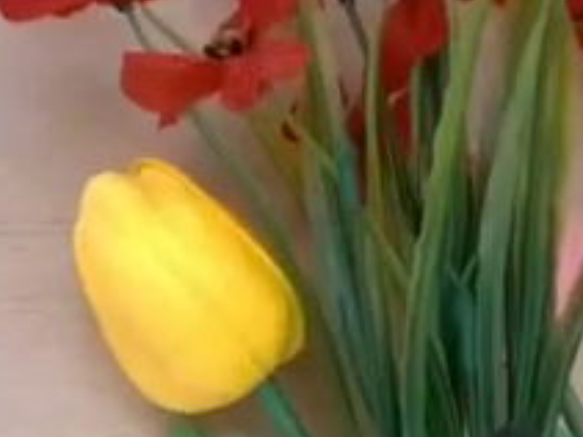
What's the straight distance from the yellow tulip @ (189,291) over to the surface at (346,294), in millimeters? No need to be exact. -> ~26mm
Is the camera more than 400mm away from the yellow tulip @ (189,291)? -> no
Order the surface at (95,239) and the surface at (23,31) by distance to the camera: which is closest? -> the surface at (95,239)
Is the surface at (200,377) more than 200mm from where the picture was taken? -> no
Could you estimate how far the surface at (382,211) is from the camera, in millimeters? No need to be exact. -> ~157mm
The surface at (451,222) is how far from the camera, in millimeters? No need to be exact. -> ~144mm
At what distance from the camera does the surface at (421,435) appear, in millimeters? No need to be exact. -> ~142mm
